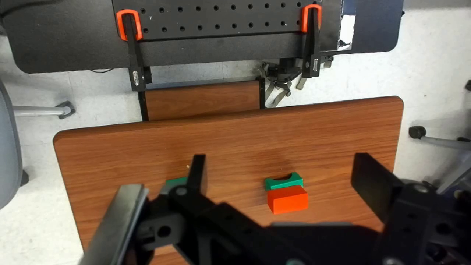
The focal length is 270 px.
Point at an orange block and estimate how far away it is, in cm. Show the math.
Position in the image: (288, 200)
Edges: (268, 203), (307, 196)
Apparent span = sqrt((307 - 268)^2 + (203 - 196)^2) = 40 px
Actual span ≈ 6.7 cm
Depth = focal length * actual span / apparent span = 270 * 6.7 / 40 = 45.2 cm
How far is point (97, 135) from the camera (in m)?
0.400
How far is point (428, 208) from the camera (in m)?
0.104
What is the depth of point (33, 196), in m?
1.147
